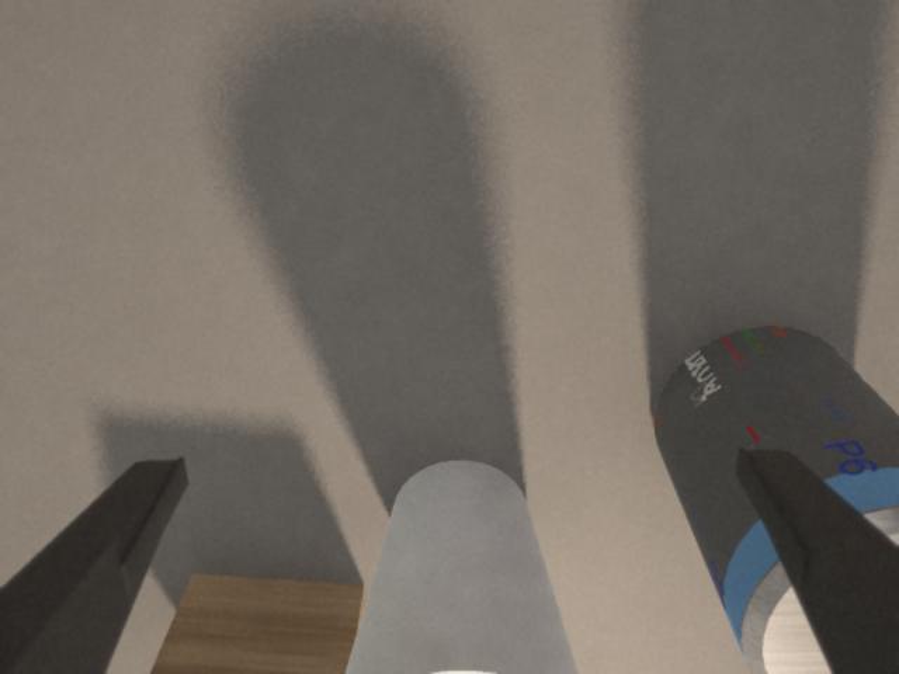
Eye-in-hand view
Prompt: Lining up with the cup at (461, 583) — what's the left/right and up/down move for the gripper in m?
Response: right 0.002, then down 0.091

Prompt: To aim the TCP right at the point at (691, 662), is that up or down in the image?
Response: down

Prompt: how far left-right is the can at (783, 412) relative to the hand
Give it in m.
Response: right 0.096

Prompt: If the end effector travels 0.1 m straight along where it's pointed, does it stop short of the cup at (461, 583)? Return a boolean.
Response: false

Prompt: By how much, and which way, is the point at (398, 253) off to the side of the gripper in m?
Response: left 0.020

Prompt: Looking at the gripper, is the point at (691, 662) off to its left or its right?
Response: right

